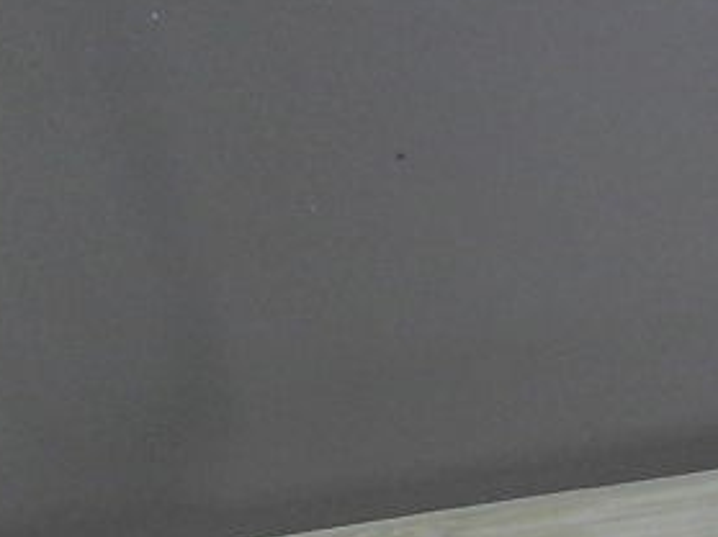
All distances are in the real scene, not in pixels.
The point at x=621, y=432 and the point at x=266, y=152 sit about 9 cm from each other.
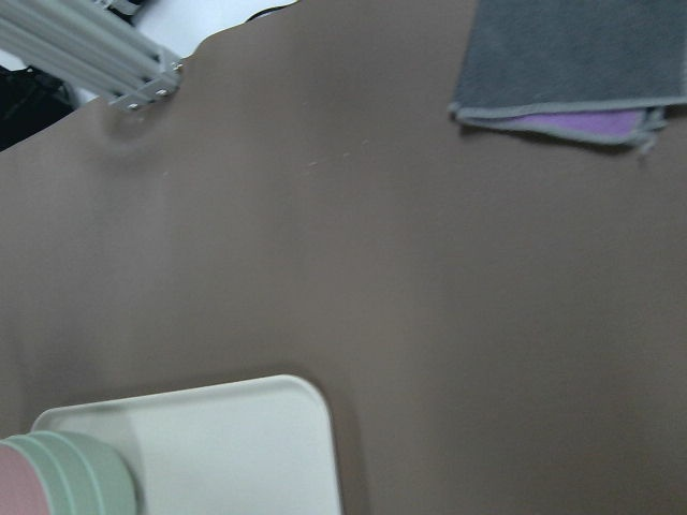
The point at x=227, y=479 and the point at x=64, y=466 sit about 11 cm from each other.
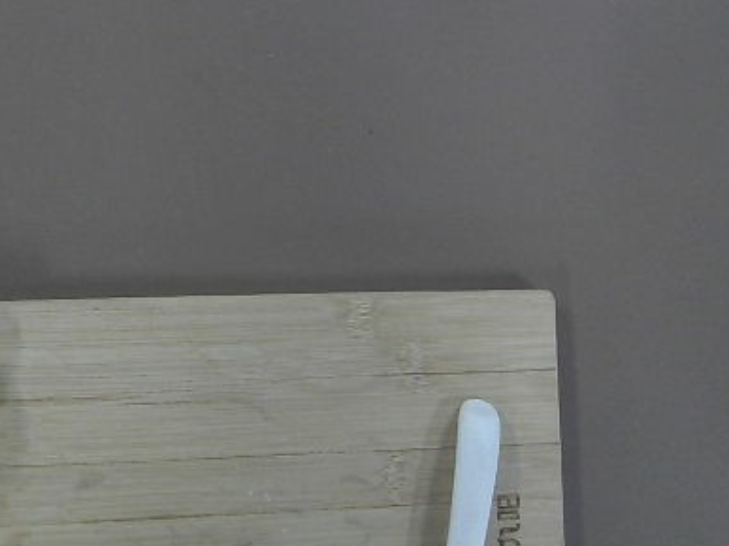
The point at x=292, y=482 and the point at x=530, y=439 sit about 10 cm from each other.
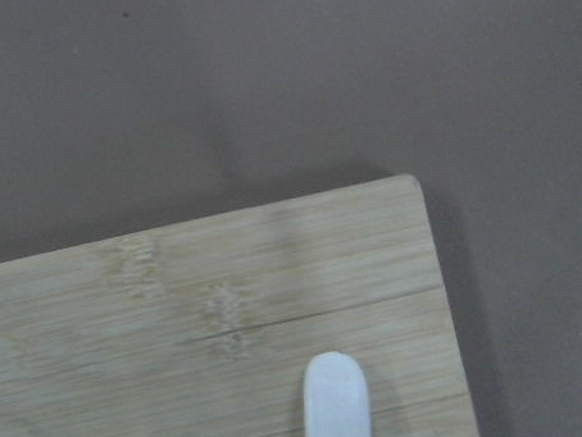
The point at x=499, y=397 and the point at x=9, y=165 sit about 17 cm from each other.
